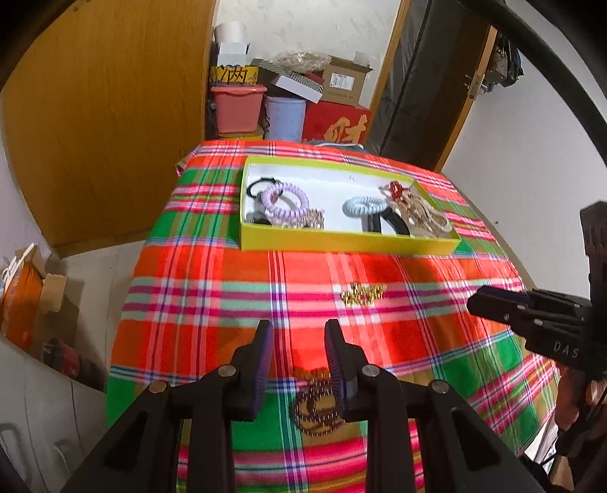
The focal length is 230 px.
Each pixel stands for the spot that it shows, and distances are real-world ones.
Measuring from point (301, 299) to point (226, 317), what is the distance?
2.63 inches

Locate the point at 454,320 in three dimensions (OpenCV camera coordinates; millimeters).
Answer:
(172, 62, 215)

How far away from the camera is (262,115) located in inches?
35.83

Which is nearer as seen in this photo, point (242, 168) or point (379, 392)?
point (379, 392)

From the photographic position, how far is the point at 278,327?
18.2 centimetres

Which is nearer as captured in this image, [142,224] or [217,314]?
[217,314]

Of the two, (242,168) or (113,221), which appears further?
(113,221)

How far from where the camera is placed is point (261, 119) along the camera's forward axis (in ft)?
3.032

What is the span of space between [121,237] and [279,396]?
957mm

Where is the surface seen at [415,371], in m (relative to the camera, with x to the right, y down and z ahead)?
(0.101, 0.094, 0.173)

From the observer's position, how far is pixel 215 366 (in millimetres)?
151

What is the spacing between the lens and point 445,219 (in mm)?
272

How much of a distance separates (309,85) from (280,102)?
0.151 meters

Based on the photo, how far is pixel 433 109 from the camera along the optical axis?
146.4 centimetres

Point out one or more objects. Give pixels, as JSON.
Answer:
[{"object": "dark bead necklace", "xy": [316, 408]}]

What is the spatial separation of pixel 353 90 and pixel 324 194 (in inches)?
40.79

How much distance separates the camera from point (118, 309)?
2.021 ft

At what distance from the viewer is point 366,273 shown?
0.771 ft
